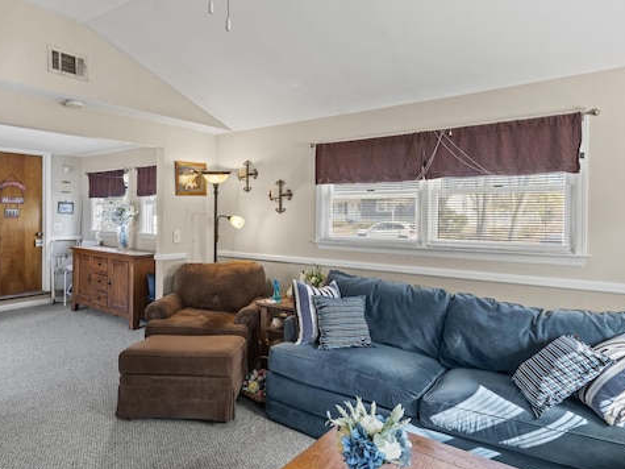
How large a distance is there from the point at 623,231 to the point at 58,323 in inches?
227

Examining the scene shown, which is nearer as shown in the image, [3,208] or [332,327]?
[332,327]

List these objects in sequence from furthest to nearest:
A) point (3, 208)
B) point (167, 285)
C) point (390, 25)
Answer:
point (3, 208), point (167, 285), point (390, 25)

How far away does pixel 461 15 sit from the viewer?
8.46 feet

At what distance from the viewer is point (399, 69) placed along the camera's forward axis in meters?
3.17

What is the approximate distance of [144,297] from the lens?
4989 millimetres

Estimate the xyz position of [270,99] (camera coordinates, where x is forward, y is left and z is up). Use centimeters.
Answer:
(390, 42, 132)

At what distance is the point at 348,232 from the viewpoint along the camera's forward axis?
4.02 meters

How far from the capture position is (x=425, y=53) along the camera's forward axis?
2960 millimetres

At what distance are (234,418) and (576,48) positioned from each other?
3313 millimetres

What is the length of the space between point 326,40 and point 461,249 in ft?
6.33

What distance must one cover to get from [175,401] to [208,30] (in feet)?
8.98

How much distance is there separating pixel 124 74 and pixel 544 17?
3.25 m

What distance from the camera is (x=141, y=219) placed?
18.6 ft

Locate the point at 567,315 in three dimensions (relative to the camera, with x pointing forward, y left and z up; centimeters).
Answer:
(261, -151, -48)

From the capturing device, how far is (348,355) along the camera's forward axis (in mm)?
2742

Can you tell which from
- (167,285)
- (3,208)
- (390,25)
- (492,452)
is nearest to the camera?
(492,452)

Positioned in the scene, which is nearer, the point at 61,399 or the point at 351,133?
the point at 61,399

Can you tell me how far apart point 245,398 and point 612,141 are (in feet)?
10.3

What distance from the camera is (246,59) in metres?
3.37

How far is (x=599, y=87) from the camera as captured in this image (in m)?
2.87

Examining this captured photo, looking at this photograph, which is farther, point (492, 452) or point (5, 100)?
point (5, 100)

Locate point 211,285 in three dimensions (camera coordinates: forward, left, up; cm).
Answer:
(405, 103, -51)
